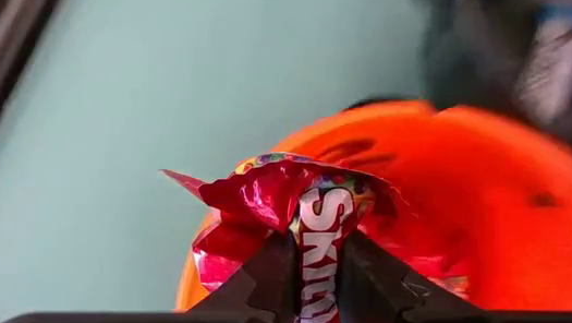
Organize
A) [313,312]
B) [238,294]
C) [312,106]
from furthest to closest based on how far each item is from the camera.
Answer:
[312,106] > [313,312] > [238,294]

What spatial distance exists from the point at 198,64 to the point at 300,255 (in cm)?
23.2

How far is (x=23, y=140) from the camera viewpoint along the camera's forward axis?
30.2cm

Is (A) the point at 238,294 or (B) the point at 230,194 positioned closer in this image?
(A) the point at 238,294

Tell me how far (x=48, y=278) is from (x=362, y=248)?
1.018ft

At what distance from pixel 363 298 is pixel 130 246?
25.7 centimetres

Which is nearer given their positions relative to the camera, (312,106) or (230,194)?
(230,194)

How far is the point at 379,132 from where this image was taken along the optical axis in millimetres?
149

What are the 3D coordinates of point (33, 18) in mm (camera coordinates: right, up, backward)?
(-215, 122, -300)

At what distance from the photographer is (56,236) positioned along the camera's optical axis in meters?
0.29

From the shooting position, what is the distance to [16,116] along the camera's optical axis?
305 mm

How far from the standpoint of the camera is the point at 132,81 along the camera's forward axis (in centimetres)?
29.2

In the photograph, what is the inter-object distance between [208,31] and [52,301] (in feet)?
0.85

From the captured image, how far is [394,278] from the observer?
0.225ft

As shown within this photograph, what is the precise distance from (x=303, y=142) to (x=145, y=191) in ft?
0.62

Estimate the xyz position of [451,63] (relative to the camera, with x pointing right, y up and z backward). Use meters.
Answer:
(0.119, 0.070, -0.257)

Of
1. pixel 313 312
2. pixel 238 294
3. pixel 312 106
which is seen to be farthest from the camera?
pixel 312 106

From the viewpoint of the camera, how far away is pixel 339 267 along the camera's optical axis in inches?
3.57

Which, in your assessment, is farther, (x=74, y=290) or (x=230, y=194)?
(x=74, y=290)

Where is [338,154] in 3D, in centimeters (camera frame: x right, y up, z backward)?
(2.2, 0.3, -15.1)

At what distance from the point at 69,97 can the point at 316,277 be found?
0.968ft

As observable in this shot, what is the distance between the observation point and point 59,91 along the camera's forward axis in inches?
11.85

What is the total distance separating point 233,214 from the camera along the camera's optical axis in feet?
0.35
